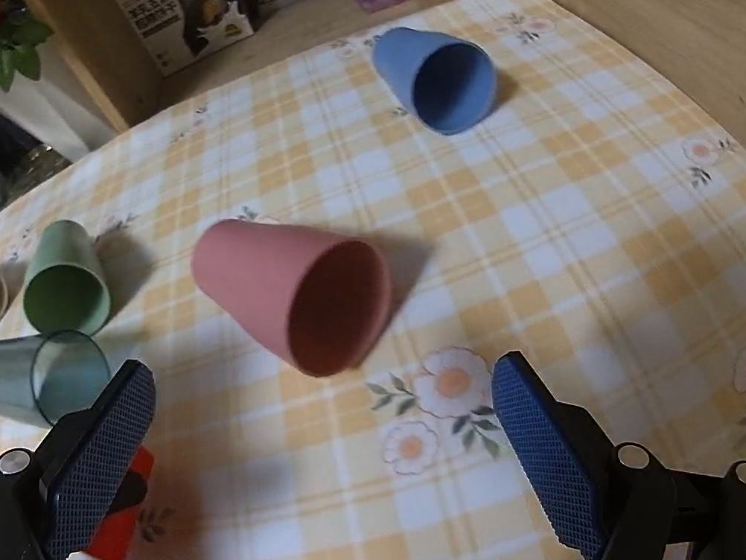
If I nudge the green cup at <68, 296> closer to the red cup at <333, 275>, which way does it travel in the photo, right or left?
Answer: Right
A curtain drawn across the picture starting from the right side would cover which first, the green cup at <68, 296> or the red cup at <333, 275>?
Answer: The red cup
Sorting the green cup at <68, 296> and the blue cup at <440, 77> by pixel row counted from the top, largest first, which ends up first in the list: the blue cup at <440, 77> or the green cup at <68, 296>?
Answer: The green cup
